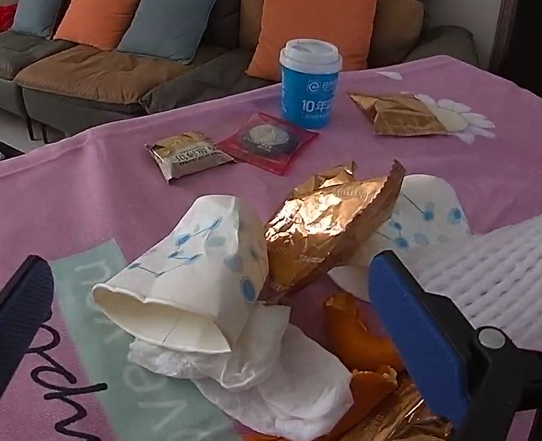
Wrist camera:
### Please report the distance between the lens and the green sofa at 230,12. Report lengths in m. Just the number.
1.405

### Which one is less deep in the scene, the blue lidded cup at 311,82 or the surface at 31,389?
surface at 31,389

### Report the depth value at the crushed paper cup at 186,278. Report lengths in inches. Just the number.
6.2

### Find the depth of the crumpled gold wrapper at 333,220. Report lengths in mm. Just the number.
185

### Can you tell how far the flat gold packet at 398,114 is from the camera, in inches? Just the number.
14.9

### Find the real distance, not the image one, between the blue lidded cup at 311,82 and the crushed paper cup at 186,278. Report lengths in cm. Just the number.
24.4

